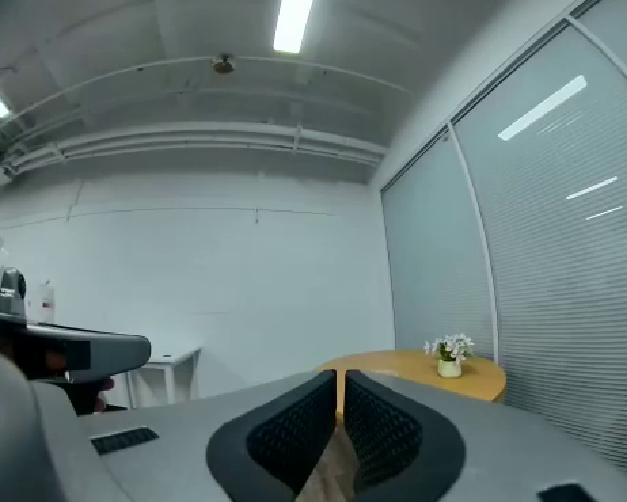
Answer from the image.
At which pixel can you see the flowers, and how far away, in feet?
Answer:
column 452, row 353, 2.2 feet
